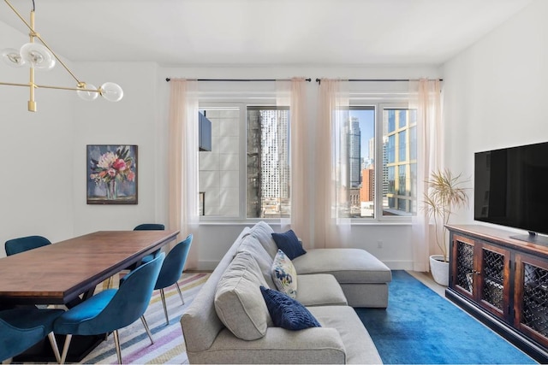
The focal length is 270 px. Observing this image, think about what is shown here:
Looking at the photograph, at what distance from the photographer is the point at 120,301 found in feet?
5.38

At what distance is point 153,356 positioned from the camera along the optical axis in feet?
6.48

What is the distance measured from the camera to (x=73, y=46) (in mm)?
3338

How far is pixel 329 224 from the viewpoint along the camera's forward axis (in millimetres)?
3750

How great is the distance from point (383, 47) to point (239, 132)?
2197mm

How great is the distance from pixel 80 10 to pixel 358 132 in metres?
3.53

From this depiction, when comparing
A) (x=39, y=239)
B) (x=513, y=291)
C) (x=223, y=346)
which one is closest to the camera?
(x=223, y=346)

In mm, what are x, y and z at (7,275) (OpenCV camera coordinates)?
(-1593, 558, 1605)

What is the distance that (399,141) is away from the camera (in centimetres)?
396

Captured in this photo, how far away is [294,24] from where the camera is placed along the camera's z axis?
9.24ft

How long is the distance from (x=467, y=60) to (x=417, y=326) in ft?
10.4

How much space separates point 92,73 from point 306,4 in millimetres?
3097

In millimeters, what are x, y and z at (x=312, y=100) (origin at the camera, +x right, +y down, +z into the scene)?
(558, -1177, 3850)

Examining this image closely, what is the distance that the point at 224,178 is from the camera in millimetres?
4078

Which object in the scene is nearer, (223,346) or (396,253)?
(223,346)

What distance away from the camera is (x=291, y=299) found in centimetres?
158

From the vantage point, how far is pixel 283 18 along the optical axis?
2.71 metres

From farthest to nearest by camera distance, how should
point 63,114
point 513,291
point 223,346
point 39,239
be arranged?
1. point 63,114
2. point 39,239
3. point 513,291
4. point 223,346

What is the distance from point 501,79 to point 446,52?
0.86 metres

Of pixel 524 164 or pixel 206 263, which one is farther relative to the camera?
pixel 206 263

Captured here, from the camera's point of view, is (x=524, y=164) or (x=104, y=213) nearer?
(x=524, y=164)

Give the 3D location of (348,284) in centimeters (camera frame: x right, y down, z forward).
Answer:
(74, 102, 269)

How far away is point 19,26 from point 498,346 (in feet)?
17.9
